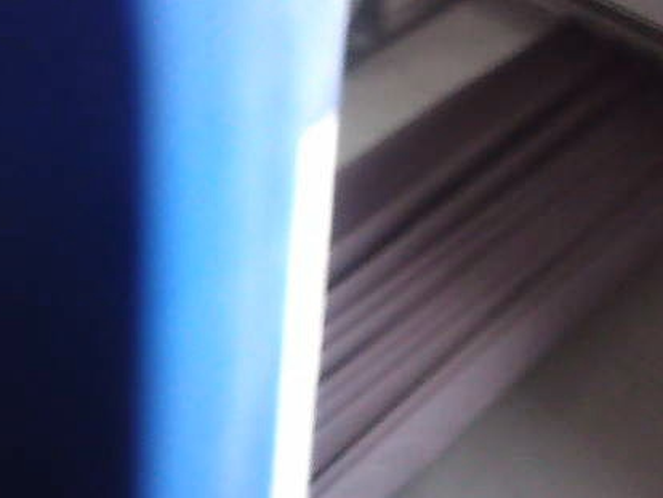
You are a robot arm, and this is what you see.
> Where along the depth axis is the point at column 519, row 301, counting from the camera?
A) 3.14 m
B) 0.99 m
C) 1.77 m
C
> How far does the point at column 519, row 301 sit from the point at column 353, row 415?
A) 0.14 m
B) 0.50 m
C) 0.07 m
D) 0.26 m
B
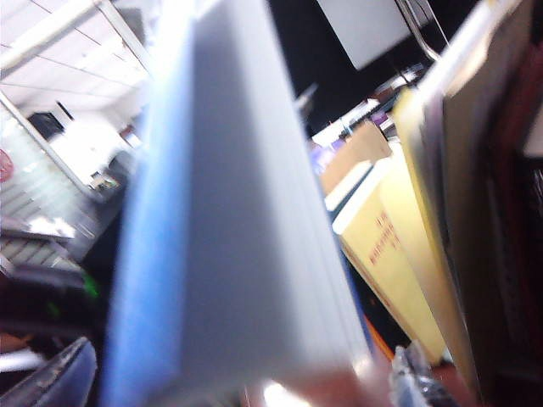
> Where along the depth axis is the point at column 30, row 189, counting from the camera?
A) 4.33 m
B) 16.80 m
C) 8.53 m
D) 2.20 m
D
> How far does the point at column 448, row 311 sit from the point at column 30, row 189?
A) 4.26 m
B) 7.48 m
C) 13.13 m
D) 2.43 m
D
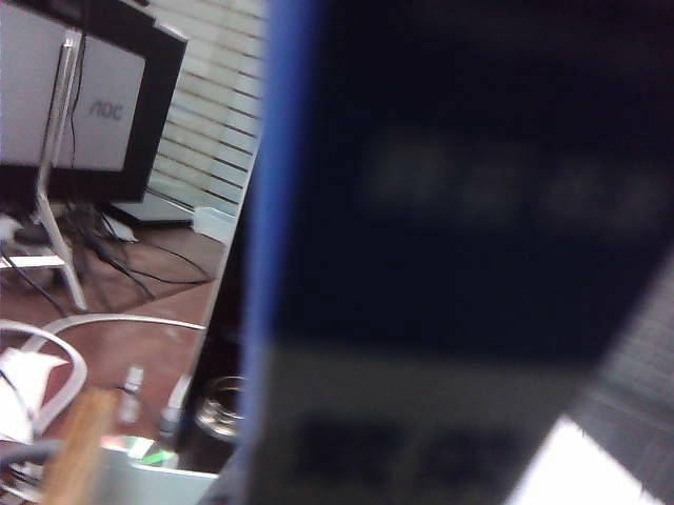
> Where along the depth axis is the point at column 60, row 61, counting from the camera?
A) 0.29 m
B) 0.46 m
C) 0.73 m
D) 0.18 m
C
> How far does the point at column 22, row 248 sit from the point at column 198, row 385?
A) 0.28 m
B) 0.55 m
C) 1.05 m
B
